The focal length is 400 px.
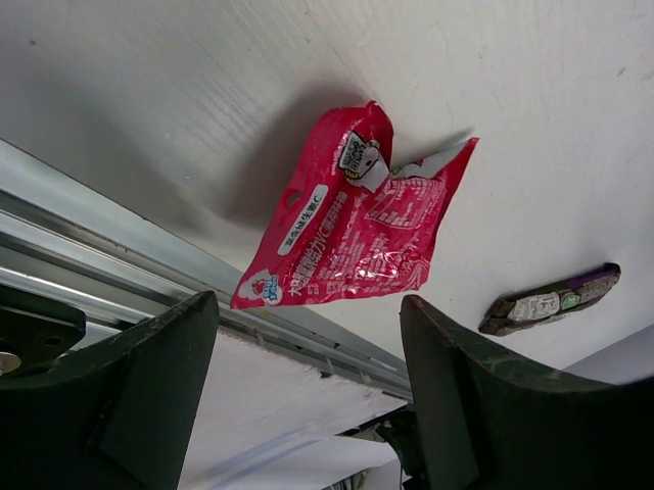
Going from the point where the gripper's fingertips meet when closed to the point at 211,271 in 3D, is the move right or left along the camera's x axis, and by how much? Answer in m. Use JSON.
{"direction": "left", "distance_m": 0.048}

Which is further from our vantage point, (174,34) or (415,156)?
(415,156)

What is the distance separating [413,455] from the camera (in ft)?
1.753

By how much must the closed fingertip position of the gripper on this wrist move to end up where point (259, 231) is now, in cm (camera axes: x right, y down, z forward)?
(-2.0, -2.4, 2.3)

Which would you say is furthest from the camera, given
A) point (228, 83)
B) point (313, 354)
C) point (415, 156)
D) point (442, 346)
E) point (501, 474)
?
point (313, 354)

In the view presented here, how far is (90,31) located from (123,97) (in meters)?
0.018

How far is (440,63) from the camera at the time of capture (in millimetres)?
137

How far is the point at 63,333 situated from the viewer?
179 mm

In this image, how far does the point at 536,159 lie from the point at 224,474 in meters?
0.503

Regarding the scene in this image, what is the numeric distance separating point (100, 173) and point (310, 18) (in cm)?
8.0

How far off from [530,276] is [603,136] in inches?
5.48

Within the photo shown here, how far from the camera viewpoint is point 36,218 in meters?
0.147

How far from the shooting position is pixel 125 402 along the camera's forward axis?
0.081 m

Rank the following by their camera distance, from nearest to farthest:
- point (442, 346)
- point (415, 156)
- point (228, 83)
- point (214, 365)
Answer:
point (442, 346), point (228, 83), point (415, 156), point (214, 365)

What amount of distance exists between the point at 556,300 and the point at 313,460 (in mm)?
449

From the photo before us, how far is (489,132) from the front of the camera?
0.564ft

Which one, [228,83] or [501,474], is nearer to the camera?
[501,474]

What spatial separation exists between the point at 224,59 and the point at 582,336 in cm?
61.2

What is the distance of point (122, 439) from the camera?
0.265 ft

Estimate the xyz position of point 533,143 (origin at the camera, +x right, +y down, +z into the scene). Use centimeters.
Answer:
(10.1, -5.0, 18.8)

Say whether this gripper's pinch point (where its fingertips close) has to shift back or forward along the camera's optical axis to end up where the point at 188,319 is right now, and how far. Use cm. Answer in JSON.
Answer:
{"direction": "back", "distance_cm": 3.1}

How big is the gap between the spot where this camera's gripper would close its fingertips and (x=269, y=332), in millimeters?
123

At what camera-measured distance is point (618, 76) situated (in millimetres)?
172

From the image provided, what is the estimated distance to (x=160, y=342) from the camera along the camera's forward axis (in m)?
0.099

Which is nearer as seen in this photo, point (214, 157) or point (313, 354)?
point (214, 157)

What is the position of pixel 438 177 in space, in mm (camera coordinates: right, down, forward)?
(48, -29, 161)

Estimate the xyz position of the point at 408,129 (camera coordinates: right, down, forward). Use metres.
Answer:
(0.035, -0.047, 0.155)
